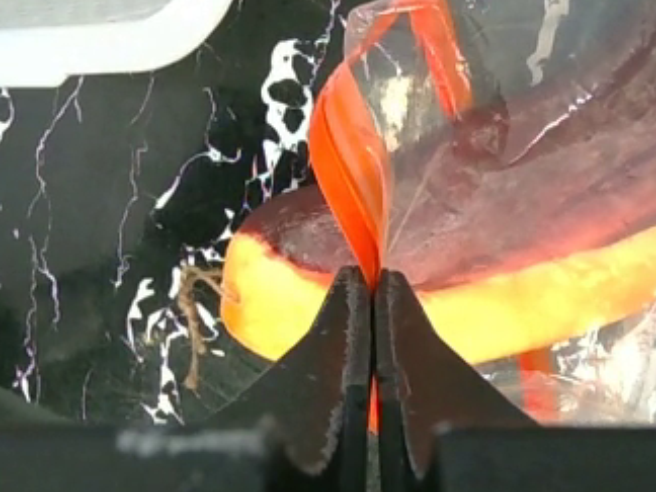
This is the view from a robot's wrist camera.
How far into the scene is pixel (x=207, y=231), counting from the camera?
Answer: Approx. 0.344 m.
camera to pixel (x=86, y=108) distance pls
Answer: Approx. 0.361 m.
Distance between pixel (x=207, y=231) and pixel (x=454, y=414) please
Answer: Approx. 0.270 m.
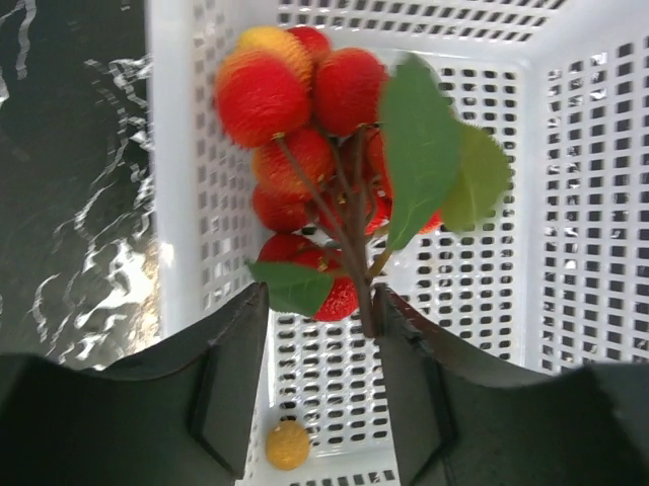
How far into the scene is pixel (x=370, y=309), counting from the camera?
Answer: Approx. 0.151 m.
camera to pixel (x=336, y=124) distance pls
Answer: Approx. 0.175 m.
Distance between pixel (x=354, y=35) and pixel (x=482, y=325) please
Answer: Approx. 0.211 m.
